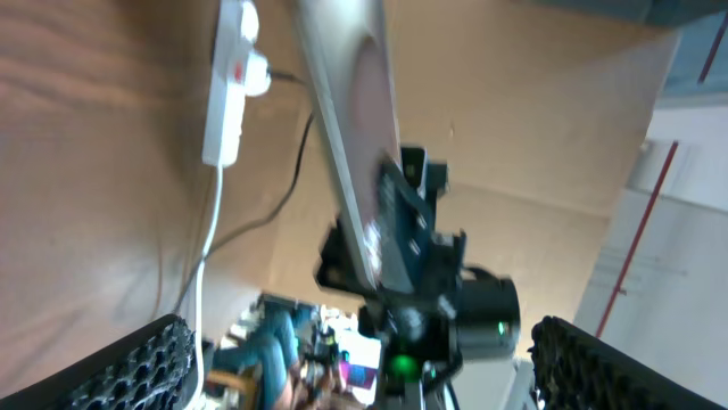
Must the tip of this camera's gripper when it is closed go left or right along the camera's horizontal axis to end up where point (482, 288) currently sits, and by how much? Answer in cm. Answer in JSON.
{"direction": "right", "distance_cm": 9.5}

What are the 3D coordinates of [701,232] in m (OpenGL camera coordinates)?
(2.393, -0.195, -2.615)

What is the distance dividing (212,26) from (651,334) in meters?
3.527

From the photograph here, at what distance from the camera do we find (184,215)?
482 millimetres

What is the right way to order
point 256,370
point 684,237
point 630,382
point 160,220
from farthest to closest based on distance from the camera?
point 684,237 → point 256,370 → point 160,220 → point 630,382

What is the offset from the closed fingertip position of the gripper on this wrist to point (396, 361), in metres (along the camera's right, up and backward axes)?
(0.027, -0.102, -0.225)

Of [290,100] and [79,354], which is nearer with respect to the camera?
[79,354]

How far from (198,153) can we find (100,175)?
6.57 inches

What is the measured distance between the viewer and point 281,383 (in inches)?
75.13

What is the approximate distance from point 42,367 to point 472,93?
0.846 metres

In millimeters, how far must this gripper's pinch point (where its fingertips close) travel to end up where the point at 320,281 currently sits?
163

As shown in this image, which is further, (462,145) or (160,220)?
(462,145)

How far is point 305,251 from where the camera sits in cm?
96.6

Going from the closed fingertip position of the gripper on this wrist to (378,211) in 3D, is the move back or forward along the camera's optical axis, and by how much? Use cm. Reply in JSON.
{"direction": "forward", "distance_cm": 10.9}

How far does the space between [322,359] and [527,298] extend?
1.735 m

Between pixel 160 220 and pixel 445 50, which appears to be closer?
pixel 160 220

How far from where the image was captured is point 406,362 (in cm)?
31.9

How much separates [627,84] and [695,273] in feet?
8.922

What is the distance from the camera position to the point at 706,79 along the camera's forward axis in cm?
248.1

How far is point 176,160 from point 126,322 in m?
0.192

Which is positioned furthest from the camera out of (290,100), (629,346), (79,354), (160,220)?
(629,346)

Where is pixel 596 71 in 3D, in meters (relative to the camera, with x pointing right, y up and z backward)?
(0.505, 0.295, -0.804)

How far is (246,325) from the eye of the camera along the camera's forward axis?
2.087m

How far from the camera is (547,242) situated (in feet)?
2.903

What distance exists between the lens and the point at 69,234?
0.302 meters

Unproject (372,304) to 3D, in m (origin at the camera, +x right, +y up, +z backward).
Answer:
(0.004, -0.074, -0.275)

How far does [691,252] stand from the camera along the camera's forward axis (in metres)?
2.648
